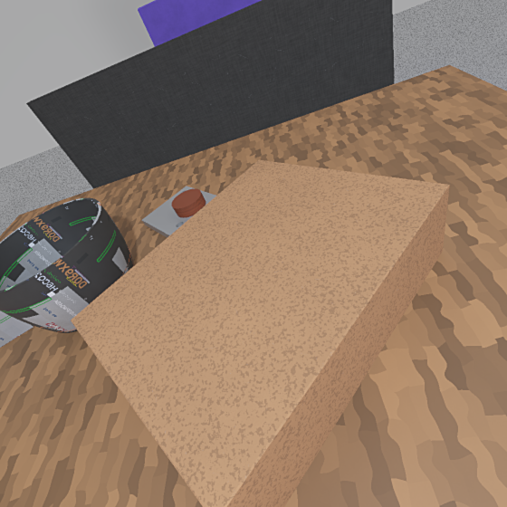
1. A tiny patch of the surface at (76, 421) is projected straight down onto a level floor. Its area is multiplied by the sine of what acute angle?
90 degrees.
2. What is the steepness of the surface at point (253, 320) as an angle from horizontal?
0 degrees.
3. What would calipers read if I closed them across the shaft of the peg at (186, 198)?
4.5 centimeters.
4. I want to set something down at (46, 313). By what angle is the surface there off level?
82 degrees.
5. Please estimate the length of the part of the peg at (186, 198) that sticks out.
1.6 centimeters.
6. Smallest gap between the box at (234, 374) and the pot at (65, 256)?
5.7 centimeters.
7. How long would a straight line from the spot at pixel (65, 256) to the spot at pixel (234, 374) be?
21.3 centimeters.
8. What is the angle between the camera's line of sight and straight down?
50 degrees.
